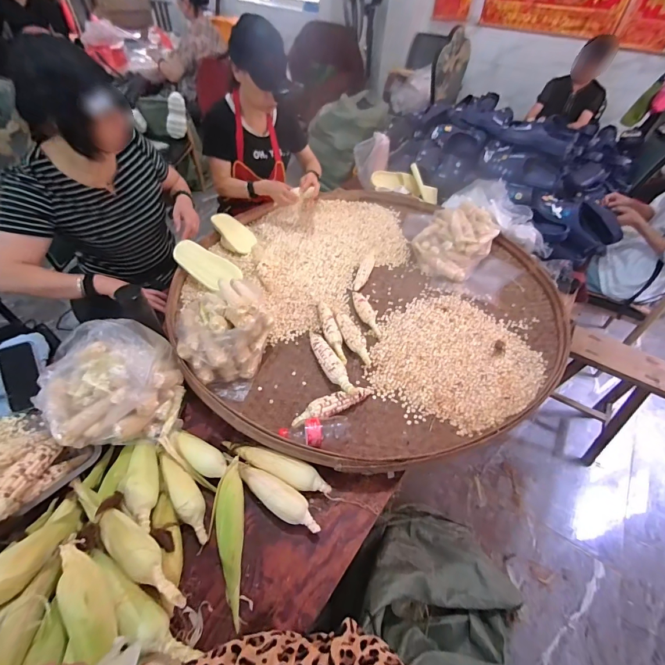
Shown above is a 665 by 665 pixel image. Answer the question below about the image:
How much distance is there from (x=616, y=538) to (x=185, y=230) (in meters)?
1.975

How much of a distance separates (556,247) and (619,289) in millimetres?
455

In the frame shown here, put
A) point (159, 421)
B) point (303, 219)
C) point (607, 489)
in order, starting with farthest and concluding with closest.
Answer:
1. point (607, 489)
2. point (303, 219)
3. point (159, 421)

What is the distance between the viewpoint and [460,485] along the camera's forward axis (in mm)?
1419

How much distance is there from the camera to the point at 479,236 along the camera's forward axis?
123.9cm

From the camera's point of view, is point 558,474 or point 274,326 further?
point 558,474

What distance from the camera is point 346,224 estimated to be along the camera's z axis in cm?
142.7

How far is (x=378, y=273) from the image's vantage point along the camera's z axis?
122.7 cm

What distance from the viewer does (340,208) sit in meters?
1.505

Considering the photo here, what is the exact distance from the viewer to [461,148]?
168.9 cm

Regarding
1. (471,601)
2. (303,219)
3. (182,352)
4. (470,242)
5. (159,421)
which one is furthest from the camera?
(303,219)

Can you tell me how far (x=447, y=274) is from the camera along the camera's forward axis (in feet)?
3.988

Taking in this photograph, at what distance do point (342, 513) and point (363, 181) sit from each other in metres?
1.504

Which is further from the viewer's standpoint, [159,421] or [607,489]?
[607,489]

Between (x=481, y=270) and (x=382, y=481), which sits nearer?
(x=382, y=481)

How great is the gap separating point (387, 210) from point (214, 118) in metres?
1.223

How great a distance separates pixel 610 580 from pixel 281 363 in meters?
1.472

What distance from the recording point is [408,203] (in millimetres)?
1542

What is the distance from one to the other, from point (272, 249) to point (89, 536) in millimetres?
945

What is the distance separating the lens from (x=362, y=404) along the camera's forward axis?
2.892 feet

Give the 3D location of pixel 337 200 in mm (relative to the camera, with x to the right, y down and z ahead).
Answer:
(23, -605, 1549)

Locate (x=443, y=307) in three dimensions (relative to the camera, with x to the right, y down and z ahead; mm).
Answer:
(371, -84, 1128)

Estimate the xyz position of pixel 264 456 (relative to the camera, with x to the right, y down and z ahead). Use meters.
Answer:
(-0.148, 0.271, 0.739)
